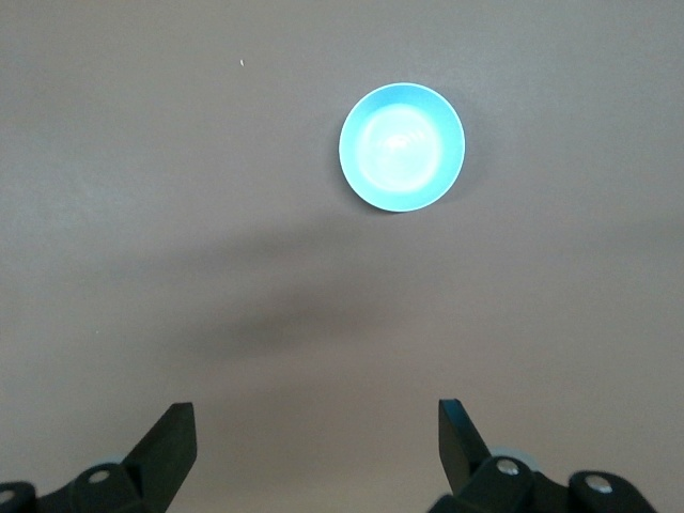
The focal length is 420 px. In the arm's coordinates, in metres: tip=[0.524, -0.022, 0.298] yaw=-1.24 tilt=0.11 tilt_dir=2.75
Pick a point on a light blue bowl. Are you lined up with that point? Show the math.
Light blue bowl: pixel (402, 139)
Spot straight below the gripper: (351, 259)
Error right in the picture ~ 0.054 m
Error up in the picture ~ 0.126 m
Picture right, in the arm's axes = (cos(yaw), sin(yaw)) = (cos(-1.24), sin(-1.24)) = (0.325, -0.946)
Picture up, in the arm's axes = (-sin(yaw), cos(yaw)) = (0.946, 0.325)
Move = error right * picture right + error up * picture up = 0.054 * (0.325, -0.946) + 0.126 * (0.946, 0.325) = (0.137, -0.010) m
New position = tip + move = (0.524, -0.022) + (0.137, -0.010) = (0.661, -0.032) m
Length of the move = sqrt(0.137**2 + (-0.010)**2) = 0.137 m
Lined up (within 0.02 m)? 0.137 >= 0.02, so no
